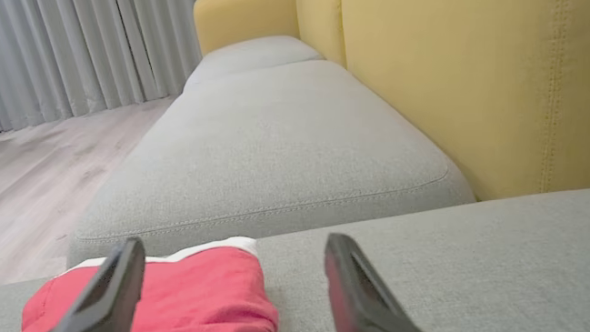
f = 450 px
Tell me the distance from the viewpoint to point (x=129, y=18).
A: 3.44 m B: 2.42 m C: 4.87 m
A
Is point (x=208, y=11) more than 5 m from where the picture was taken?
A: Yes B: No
B
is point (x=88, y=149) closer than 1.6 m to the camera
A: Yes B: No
B
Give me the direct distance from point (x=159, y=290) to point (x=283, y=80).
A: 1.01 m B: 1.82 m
A
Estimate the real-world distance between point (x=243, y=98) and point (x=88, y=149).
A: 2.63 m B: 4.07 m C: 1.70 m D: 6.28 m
C
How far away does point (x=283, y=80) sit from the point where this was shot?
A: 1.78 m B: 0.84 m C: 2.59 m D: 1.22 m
D
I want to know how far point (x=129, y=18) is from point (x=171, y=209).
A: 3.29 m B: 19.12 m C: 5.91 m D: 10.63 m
A
